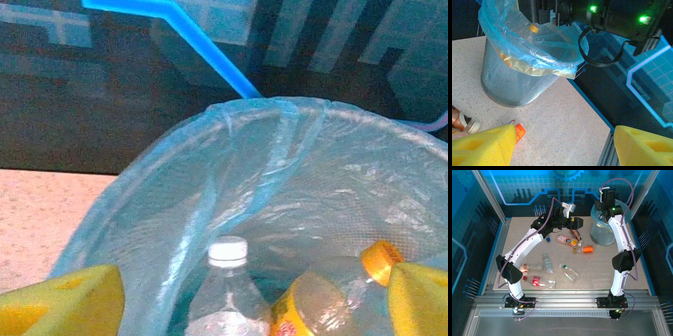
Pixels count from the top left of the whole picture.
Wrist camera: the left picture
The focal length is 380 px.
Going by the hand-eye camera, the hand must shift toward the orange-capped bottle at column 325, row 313 down.
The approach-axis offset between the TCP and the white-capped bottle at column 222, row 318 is 5 inches.
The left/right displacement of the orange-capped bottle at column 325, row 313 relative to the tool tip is 2 inches right.
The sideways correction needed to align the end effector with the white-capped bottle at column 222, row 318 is 1 inch left.
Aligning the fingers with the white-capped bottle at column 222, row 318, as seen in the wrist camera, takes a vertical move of 7 inches down.
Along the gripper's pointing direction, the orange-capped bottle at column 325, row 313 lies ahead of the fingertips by 5 inches.
